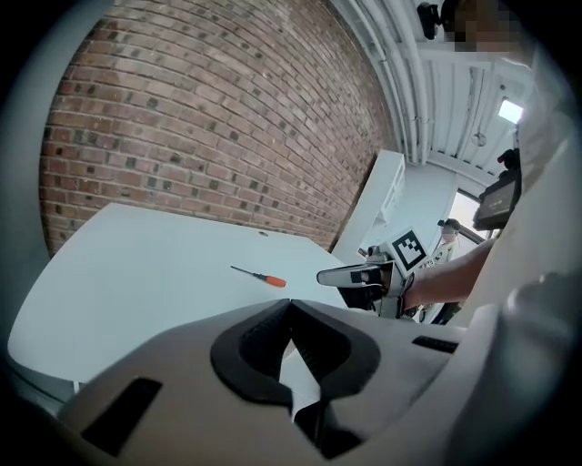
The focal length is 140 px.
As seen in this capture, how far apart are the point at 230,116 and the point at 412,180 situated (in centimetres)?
291.5

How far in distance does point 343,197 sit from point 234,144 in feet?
3.53

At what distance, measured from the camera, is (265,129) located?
578 mm

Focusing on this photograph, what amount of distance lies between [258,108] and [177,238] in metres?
0.65

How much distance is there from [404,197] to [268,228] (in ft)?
8.29

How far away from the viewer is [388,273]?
190mm

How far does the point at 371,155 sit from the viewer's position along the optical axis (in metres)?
1.29

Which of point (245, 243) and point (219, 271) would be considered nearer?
point (219, 271)

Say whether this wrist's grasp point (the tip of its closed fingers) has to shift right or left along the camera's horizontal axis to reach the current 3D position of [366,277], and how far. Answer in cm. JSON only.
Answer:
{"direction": "right", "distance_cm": 11.8}

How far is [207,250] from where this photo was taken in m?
0.40

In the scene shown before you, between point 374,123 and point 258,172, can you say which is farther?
point 374,123

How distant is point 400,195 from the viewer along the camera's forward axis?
175.1 cm

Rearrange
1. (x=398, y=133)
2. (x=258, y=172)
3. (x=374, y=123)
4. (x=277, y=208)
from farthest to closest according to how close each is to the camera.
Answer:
(x=398, y=133) > (x=374, y=123) > (x=277, y=208) > (x=258, y=172)

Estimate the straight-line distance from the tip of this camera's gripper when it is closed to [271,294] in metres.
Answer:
0.28

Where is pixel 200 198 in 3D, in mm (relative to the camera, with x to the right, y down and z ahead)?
(-406, -155, 550)

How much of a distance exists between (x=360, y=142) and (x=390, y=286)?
1395mm

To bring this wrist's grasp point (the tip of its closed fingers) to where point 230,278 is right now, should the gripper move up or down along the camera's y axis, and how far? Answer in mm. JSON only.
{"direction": "down", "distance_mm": 68}

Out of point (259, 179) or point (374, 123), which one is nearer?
point (259, 179)

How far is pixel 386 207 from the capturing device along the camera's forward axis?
4.529ft

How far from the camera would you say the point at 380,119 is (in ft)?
3.74

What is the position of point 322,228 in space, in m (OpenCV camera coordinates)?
(0.305, -0.039, 1.281)

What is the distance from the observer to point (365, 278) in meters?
0.21

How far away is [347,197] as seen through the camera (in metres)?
1.34

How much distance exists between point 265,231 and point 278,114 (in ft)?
2.16

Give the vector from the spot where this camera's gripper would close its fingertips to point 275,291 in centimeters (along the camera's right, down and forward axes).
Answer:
(-4.8, 11.4, 26.3)

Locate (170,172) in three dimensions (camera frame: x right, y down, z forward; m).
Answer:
(-0.480, -0.243, 0.422)

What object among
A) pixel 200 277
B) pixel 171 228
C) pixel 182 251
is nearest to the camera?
pixel 200 277
